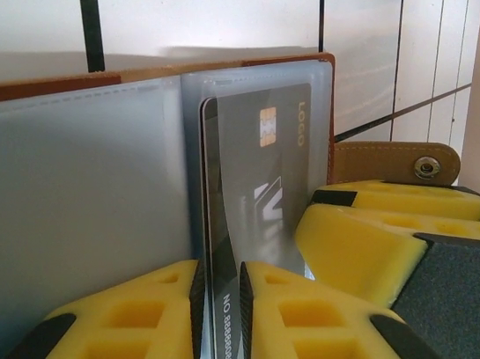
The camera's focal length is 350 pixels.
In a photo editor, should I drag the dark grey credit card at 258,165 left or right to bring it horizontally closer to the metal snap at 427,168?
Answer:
Right.
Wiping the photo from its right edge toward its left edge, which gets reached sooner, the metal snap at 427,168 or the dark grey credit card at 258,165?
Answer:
The metal snap.
